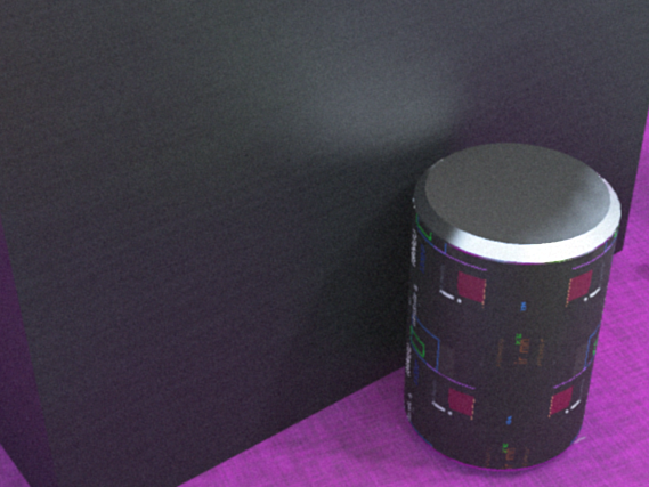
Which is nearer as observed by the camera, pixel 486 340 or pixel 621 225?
pixel 486 340

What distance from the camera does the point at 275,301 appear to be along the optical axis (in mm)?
425

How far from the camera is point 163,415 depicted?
418mm

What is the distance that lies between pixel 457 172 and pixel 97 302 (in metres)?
0.139

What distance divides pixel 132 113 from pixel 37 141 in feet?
0.101

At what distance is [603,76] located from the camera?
48.3cm

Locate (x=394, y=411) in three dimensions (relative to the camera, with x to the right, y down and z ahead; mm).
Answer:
(29, 70, 474)

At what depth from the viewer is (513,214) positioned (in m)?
0.396

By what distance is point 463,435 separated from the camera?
0.435m

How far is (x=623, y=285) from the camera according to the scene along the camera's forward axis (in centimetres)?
54.1

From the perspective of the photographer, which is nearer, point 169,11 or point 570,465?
point 169,11

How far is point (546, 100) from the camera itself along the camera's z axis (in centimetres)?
46.7

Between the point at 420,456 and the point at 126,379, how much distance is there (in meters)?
0.127

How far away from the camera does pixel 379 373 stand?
1.599 feet

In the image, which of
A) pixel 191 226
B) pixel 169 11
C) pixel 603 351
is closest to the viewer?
pixel 169 11

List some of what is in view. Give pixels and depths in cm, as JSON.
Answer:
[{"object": "can", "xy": [505, 302], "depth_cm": 39.2}]

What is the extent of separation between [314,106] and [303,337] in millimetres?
100

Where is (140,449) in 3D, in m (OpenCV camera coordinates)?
(-0.067, 0.076, 0.419)
